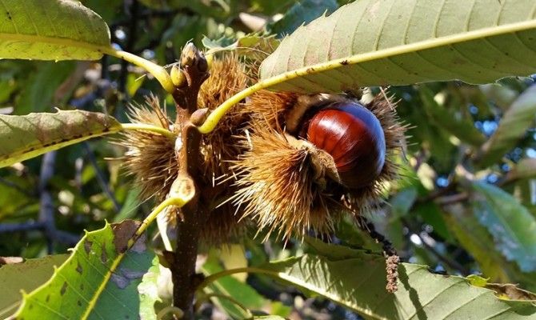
What would the shiny brown chestnut near (350, 142) measure tip to tip?
[a] 14 millimeters [b] 26 millimeters
[b] 26 millimeters
Let me know the depth of the spiky chestnut burr near (213, 150).
[a] 287 millimeters [b] 577 millimeters
[a] 287 millimeters
